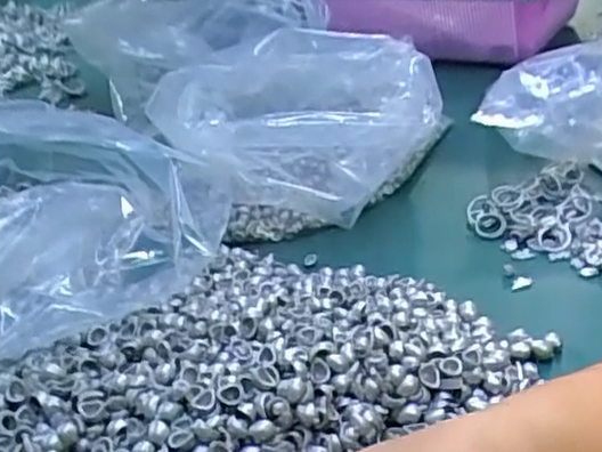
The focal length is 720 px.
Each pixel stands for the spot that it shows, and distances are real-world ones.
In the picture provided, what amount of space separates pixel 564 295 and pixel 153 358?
0.789ft

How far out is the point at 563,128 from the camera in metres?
0.515

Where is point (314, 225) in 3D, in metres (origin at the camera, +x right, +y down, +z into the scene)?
(0.010, 0.000, 0.534)

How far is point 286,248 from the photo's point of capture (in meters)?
0.518

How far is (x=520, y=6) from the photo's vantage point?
624 millimetres

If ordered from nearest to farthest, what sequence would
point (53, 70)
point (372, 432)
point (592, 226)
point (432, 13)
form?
1. point (372, 432)
2. point (592, 226)
3. point (432, 13)
4. point (53, 70)

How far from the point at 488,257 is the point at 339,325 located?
0.135 meters

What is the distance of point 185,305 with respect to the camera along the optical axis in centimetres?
43.9

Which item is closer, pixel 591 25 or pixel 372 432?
pixel 372 432

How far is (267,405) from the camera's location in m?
0.336

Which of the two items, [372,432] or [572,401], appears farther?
[372,432]

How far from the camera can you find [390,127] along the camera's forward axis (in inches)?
20.19

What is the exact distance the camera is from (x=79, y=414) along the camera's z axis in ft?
1.087

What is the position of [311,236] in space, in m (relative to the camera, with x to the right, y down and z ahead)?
(0.008, 0.008, 0.528)

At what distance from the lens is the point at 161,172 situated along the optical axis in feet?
1.626

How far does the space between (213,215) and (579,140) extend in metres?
0.272

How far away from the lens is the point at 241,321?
0.397 meters

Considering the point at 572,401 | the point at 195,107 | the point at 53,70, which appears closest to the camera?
the point at 572,401

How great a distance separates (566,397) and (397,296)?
0.546 feet

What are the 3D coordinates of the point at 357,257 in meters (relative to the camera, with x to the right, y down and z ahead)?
(0.037, 0.021, 0.479)

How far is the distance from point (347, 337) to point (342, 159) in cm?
17.0

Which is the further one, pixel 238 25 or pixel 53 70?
pixel 53 70
